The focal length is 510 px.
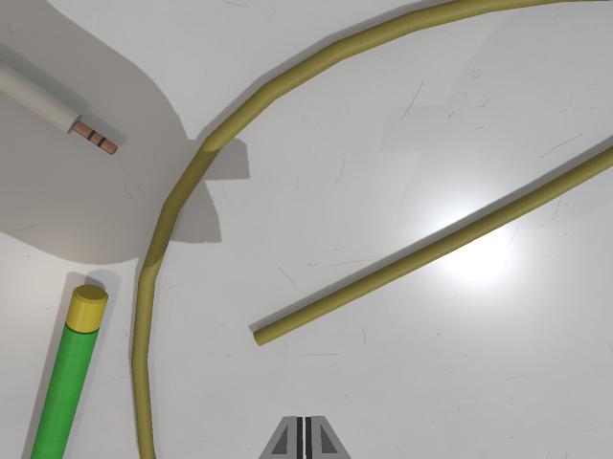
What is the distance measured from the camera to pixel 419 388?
0.205 metres

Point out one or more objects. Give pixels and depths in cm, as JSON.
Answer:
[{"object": "marker", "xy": [69, 371], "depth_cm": 18.1}, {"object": "plug", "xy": [49, 106], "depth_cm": 15.2}]

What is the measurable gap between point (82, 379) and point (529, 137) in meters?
0.177

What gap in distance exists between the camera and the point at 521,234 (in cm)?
18.2

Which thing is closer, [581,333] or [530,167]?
[530,167]

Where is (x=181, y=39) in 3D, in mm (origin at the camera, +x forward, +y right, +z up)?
(154, -37, 57)

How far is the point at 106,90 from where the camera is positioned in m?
0.158

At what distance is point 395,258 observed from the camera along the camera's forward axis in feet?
0.602

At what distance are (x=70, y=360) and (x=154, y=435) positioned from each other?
0.051 meters

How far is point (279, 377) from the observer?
0.200m

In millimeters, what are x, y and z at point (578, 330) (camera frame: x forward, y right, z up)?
(198, 105, -39)

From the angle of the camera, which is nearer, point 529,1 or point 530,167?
point 529,1

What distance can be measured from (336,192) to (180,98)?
58 millimetres

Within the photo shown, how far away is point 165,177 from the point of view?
169 mm

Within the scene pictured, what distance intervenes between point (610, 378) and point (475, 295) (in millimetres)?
72

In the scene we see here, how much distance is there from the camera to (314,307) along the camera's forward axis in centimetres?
18.4

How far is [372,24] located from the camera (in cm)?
15.5

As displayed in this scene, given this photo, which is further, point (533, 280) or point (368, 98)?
point (533, 280)
